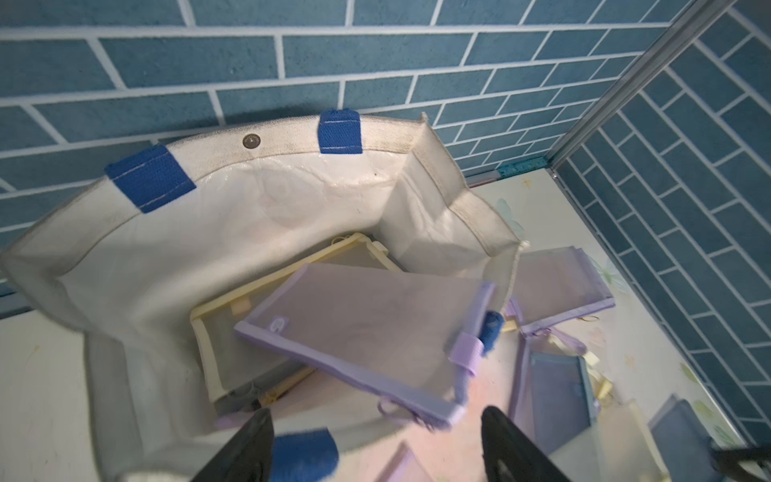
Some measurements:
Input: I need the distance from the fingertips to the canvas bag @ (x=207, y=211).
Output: 216 millimeters
